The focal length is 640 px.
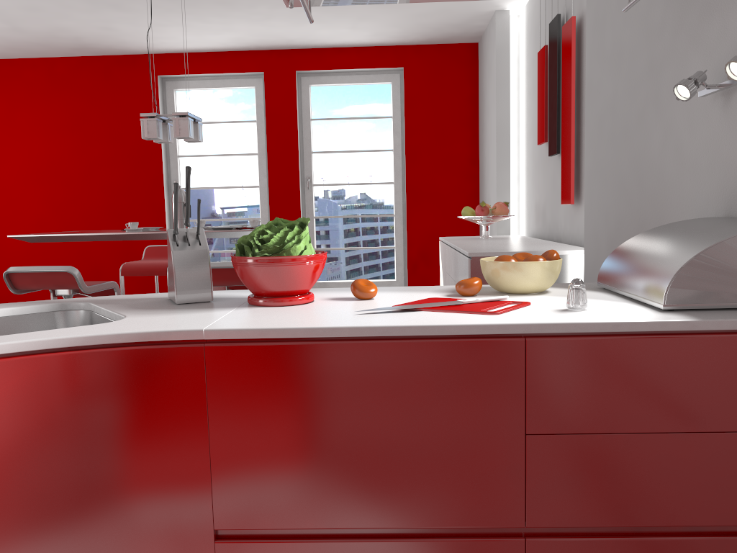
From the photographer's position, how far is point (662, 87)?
196 cm

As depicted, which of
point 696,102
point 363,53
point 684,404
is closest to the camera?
point 684,404

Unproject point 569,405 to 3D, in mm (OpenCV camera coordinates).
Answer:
(375, 241, 1190)

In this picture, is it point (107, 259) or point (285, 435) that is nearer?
point (285, 435)

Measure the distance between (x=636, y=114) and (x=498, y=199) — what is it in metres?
2.89

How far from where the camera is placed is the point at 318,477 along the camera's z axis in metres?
1.22

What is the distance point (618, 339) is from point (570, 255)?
1.97m

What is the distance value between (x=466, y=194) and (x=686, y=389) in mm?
4924

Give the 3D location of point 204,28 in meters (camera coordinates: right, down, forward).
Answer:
(-1.33, -2.02, 5.19)

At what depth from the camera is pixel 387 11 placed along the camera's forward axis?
16.0 ft

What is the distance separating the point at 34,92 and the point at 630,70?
567 cm

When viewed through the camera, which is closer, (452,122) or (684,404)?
(684,404)

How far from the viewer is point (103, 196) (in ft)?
20.1

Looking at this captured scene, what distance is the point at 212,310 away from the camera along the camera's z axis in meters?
1.43

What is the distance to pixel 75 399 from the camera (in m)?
1.17

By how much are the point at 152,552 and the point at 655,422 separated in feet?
3.24

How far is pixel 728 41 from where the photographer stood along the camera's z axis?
158 centimetres

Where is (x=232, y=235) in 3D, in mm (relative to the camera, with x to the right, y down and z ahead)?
(-819, -244, 3834)

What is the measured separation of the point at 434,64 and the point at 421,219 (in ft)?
4.68

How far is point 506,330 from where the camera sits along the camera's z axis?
1181 mm

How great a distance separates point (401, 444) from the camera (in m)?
1.21

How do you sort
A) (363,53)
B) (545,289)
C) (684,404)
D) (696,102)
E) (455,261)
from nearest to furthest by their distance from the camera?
(684,404)
(545,289)
(696,102)
(455,261)
(363,53)

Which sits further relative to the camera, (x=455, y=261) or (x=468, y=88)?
(x=468, y=88)
